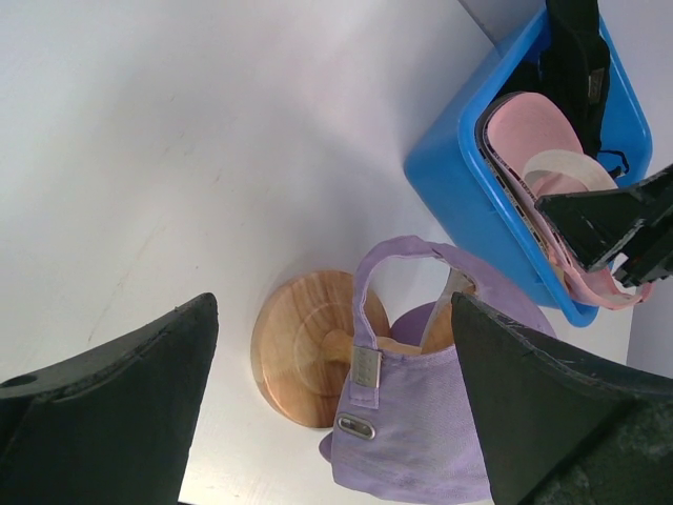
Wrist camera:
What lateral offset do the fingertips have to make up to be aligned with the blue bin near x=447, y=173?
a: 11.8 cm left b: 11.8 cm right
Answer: b
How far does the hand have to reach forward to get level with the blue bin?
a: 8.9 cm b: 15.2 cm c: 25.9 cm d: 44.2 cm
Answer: c
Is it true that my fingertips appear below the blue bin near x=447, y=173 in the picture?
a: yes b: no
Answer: a
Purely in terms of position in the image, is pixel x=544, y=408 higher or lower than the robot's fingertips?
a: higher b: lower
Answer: b
